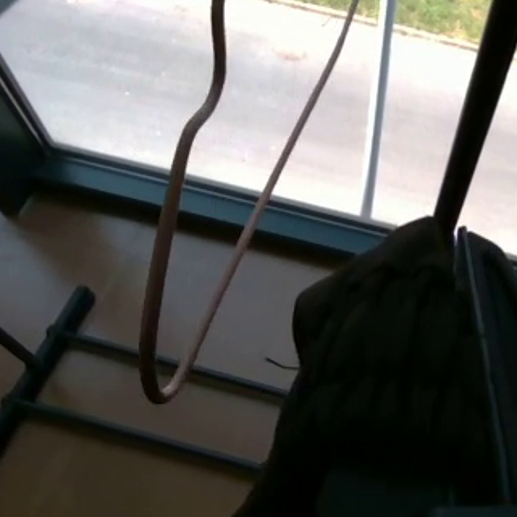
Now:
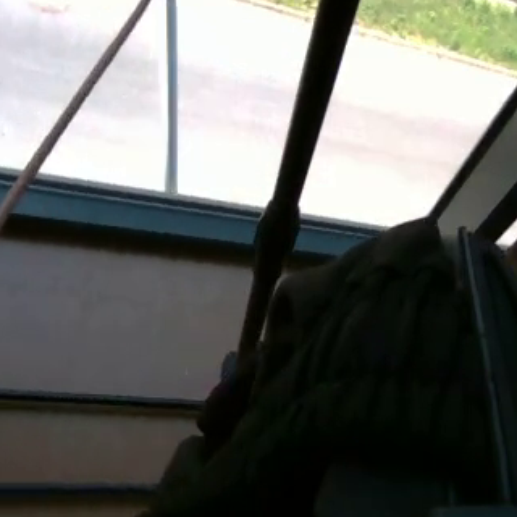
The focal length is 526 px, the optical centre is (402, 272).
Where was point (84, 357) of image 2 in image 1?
[277, 354]
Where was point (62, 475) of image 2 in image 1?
[245, 453]
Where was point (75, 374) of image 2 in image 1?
[268, 367]
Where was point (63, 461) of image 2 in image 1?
[248, 441]
